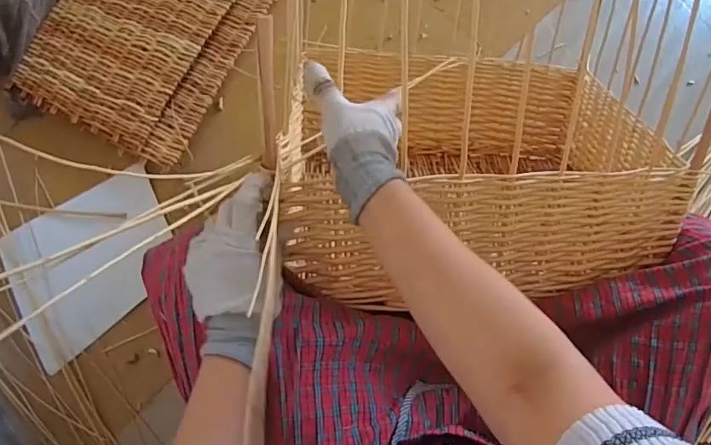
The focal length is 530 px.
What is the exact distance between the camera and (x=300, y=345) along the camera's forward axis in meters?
0.53

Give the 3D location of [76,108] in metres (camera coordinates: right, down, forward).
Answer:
(-0.527, -0.200, 0.871)

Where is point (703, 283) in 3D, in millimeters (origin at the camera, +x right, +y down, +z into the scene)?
(391, 75, 502)

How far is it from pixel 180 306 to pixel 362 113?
0.910 feet

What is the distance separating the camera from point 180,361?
535 mm

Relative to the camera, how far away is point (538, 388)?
1.082 ft

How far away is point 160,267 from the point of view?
0.58m

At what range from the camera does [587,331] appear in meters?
0.56

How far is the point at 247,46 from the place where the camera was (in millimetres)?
961

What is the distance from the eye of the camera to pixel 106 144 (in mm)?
883

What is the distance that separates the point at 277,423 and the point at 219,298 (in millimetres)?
133

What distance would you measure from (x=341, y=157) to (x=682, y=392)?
1.449 feet

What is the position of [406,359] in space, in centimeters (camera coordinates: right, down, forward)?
(5.8, 16.1, 60.4)

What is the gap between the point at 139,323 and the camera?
848mm

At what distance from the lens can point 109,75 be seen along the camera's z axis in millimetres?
881
